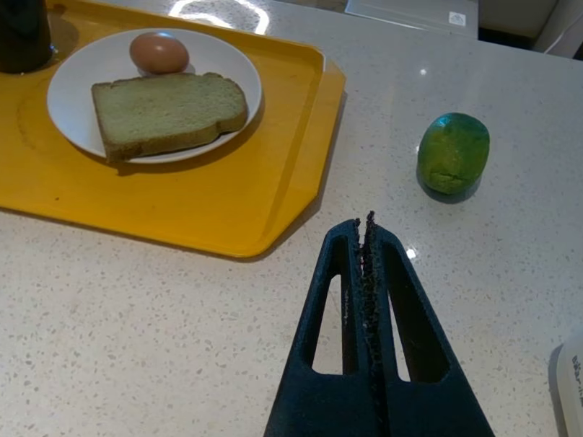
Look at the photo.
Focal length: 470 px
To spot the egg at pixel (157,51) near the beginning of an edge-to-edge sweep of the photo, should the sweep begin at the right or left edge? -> left
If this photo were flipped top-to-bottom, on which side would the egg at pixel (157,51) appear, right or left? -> left
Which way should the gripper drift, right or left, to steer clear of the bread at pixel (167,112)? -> right
